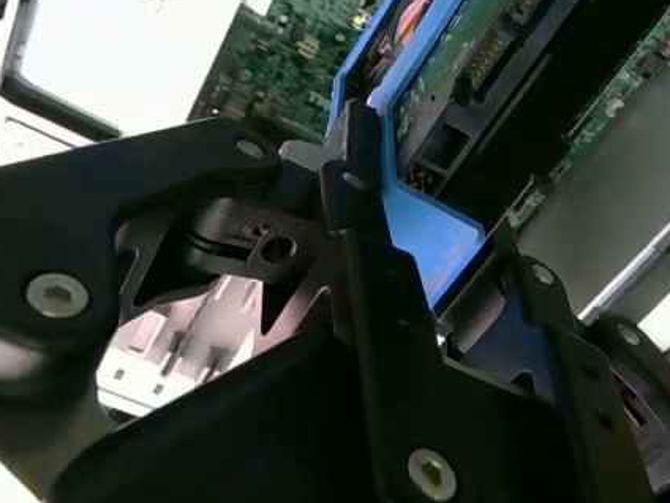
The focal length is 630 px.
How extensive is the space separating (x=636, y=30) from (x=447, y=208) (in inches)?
1.97

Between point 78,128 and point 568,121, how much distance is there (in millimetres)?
243

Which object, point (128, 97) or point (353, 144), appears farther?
point (128, 97)

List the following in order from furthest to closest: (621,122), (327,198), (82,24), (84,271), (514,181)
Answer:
(621,122) → (82,24) → (514,181) → (327,198) → (84,271)

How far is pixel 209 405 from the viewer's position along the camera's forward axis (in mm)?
72

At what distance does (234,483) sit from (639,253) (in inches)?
11.90

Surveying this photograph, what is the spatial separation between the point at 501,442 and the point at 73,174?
68mm

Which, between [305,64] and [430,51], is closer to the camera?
[430,51]

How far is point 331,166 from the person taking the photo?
12.0 cm

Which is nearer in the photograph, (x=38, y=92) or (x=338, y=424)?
(x=338, y=424)

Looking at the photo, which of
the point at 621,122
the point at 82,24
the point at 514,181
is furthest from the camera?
the point at 621,122

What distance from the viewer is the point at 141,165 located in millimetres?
95

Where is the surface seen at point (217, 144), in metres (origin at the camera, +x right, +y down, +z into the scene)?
(-0.020, -0.018, 0.108)

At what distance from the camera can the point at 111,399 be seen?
0.642 m

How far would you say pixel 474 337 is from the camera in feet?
0.428

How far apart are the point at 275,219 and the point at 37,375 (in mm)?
49

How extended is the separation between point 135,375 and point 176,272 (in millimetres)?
552

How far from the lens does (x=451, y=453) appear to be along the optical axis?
73mm

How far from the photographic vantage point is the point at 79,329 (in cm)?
7.0

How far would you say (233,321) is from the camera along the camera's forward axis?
563 mm

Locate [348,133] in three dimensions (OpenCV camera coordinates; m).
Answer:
(0.003, -0.027, 0.140)

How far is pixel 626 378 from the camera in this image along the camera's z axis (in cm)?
11.5

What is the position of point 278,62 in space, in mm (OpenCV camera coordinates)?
(-38, -128, 420)
